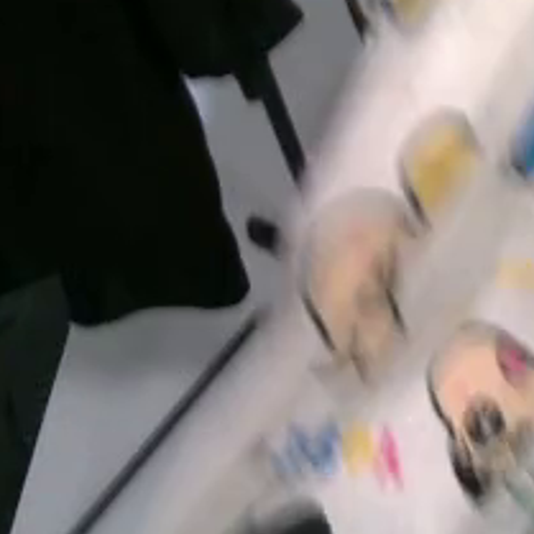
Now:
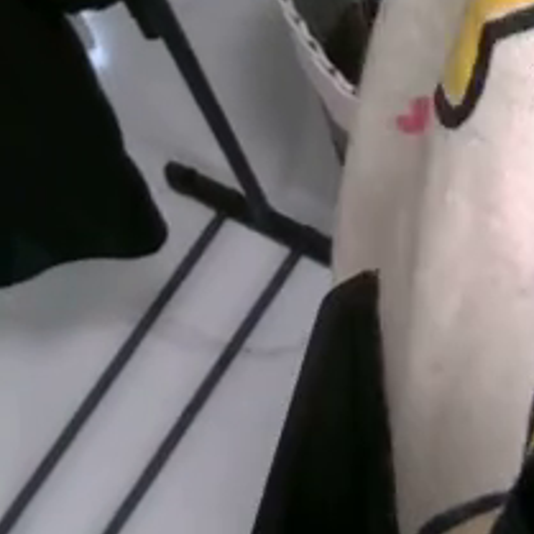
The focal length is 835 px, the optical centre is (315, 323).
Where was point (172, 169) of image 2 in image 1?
[254, 224]
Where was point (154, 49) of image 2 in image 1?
[254, 111]
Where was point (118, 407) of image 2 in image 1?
[184, 448]
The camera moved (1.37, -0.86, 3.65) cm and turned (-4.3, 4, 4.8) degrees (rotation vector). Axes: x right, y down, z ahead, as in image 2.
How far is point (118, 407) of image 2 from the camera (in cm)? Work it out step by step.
Same point in image 1: (184, 448)
Lens distortion: small
Without the rotation = (184, 448) rotated by (4.3, -4, -4.8) degrees = (133, 399)
Shift in x = 133 - 118 = 15 px
Pixels from centre = 133 - 315 = -182 px
Depth = (focal length · move right - pixels from centre · move ahead) / shift = (835 · 1.37 - (-182) · 3.65) / 15 = (1143.95 - (-664.3)) / 15 = 1808.25 / 15 = 120.5 cm
